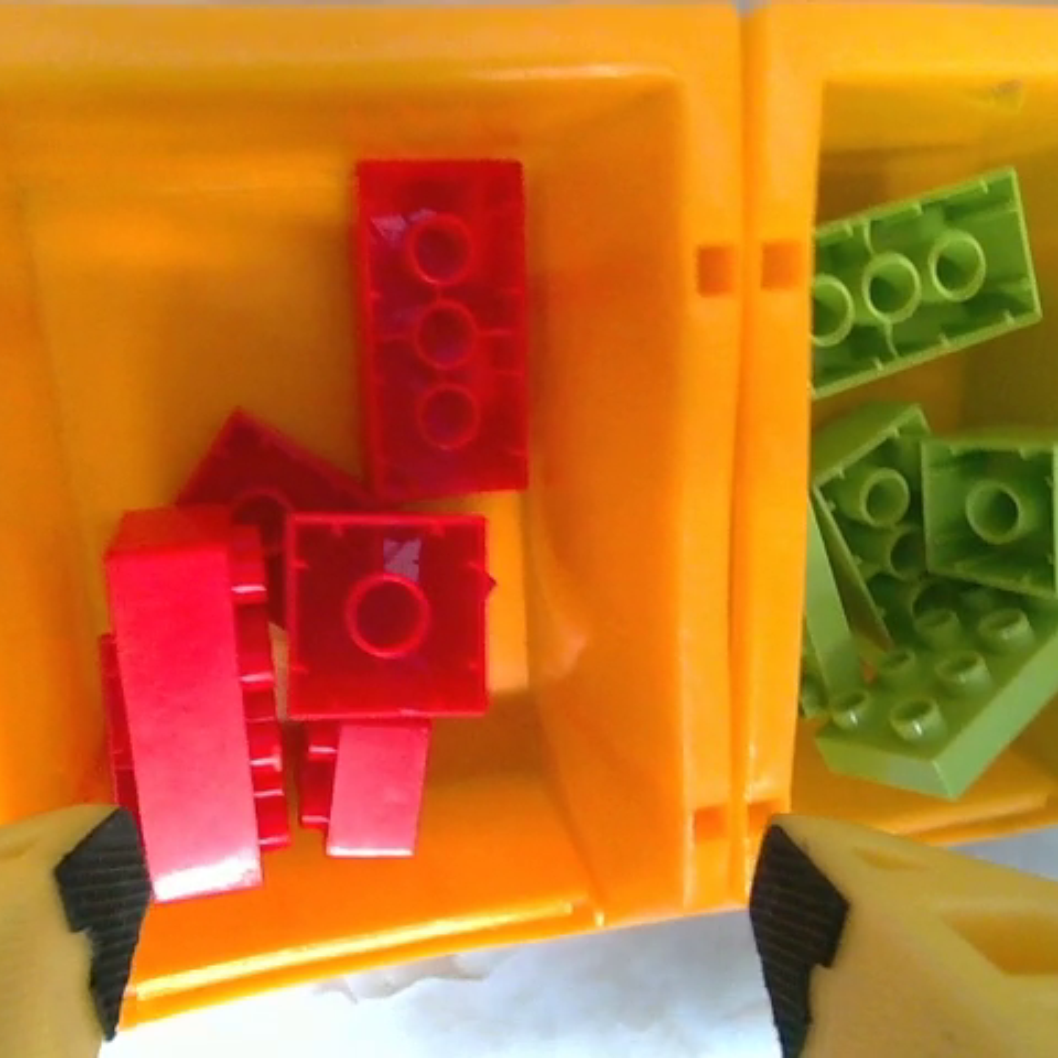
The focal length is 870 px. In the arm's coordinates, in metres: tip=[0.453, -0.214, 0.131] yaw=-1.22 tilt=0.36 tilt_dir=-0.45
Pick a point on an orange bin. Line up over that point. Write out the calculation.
Orange bin: pixel (69, 219)
Going straight down, the gripper lands at: (349, 653)
Gap right in the image ≈ -0.047 m
Gap up in the image ≈ 0.079 m
Image right, in the arm's axes = (cos(yaw), sin(yaw)) = (cos(-1.22), sin(-1.22)) = (0.344, -0.939)
Image up, in the arm's axes = (-sin(yaw), cos(yaw)) = (0.939, 0.344)
Move = gap right * image right + gap up * image up = -0.047 * (0.344, -0.939) + 0.079 * (0.939, 0.344) = (0.058, 0.071) m
Goal = tip + move = (0.453, -0.214) + (0.058, 0.071) = (0.511, -0.143) m
Distance to move = sqrt(0.058^2 + 0.071^2) = 0.092 m
Lined up already (within 0.02 m)? 0.092 >= 0.02, so no
